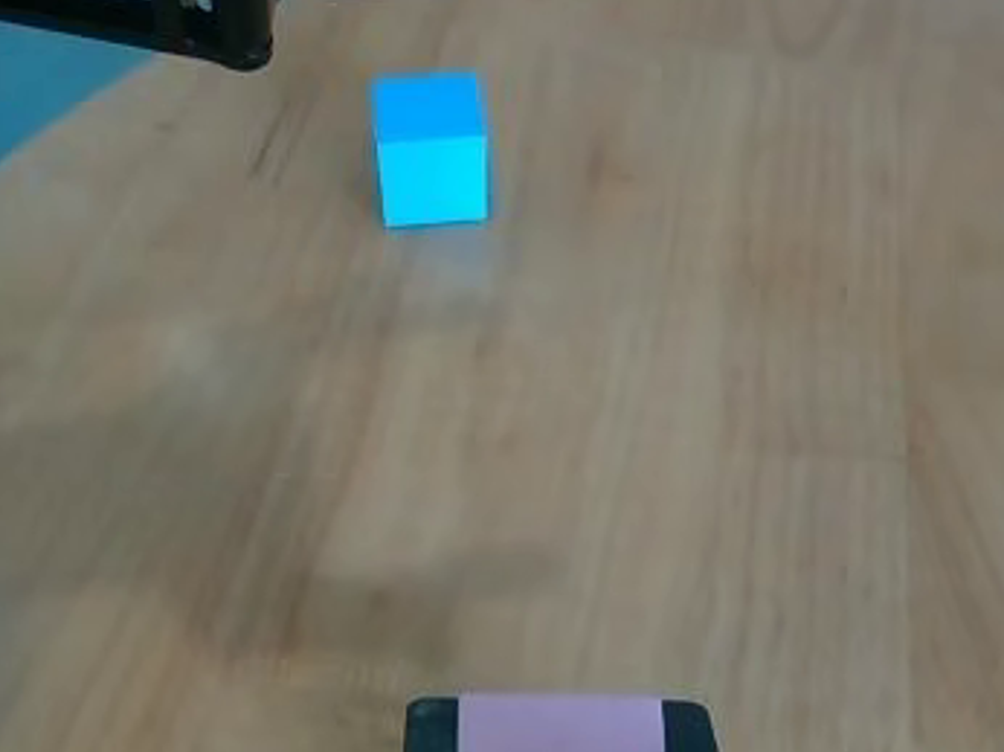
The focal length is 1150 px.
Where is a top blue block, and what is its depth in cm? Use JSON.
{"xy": [413, 105], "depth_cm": 32.1}
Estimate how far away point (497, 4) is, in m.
0.408
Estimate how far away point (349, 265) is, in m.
0.326
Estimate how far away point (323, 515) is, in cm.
27.3
